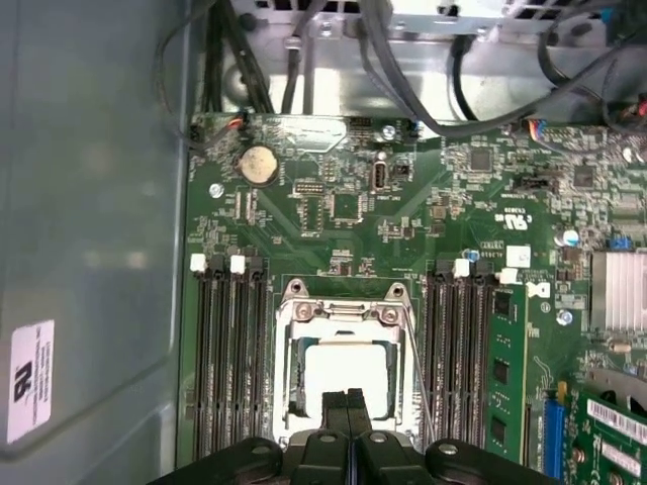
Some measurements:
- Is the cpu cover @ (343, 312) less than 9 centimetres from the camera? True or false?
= False
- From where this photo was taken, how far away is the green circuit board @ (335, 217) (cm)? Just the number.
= 22.2
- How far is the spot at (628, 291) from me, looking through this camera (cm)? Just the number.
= 21.1
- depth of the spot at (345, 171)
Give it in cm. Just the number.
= 22.3
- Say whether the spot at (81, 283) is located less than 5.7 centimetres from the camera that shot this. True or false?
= False
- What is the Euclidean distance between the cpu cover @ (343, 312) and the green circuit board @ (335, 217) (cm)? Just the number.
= 5.2
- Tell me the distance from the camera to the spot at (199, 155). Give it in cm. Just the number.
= 22.3
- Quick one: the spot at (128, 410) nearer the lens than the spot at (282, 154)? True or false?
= True
